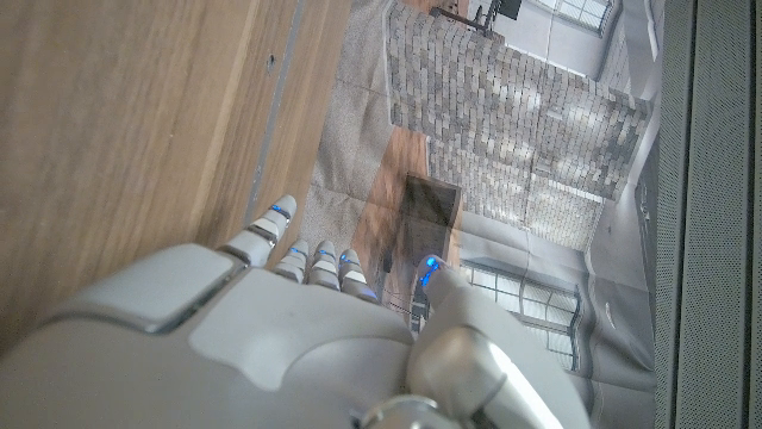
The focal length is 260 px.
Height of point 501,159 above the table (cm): 40.0
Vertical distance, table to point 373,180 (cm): 12.0
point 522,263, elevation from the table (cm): 47.1
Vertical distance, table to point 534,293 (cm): 51.3
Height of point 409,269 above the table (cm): 23.0
